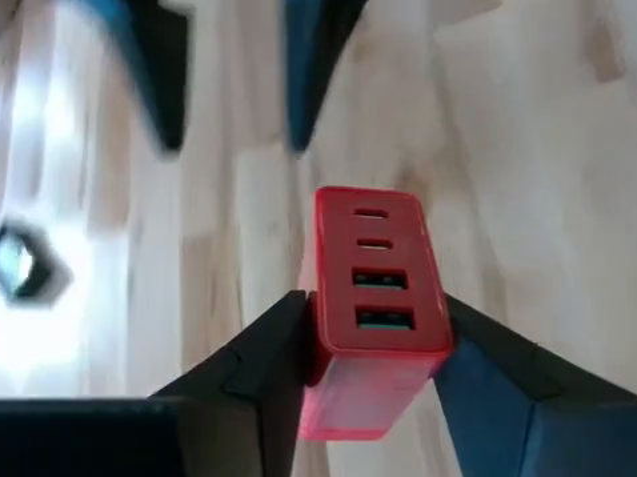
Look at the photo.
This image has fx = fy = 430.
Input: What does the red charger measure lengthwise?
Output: 67 mm
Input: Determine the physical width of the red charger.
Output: 27 mm
